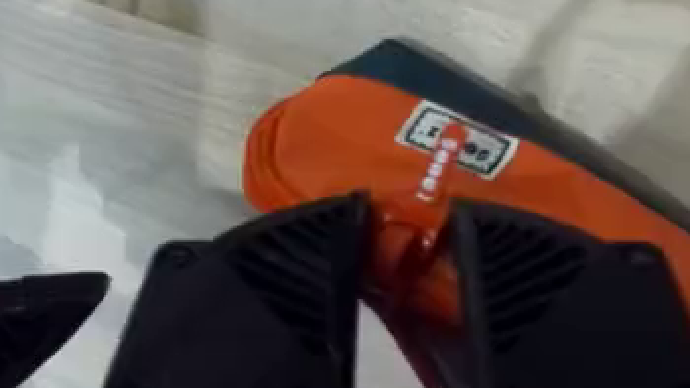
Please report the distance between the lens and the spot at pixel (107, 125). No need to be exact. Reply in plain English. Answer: I'd estimate 355 millimeters.
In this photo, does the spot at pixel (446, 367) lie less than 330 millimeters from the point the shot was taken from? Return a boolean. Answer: true
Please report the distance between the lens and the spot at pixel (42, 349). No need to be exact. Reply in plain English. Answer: 230 millimeters or so.
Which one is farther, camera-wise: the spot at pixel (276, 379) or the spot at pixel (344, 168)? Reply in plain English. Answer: Probably the spot at pixel (344, 168).
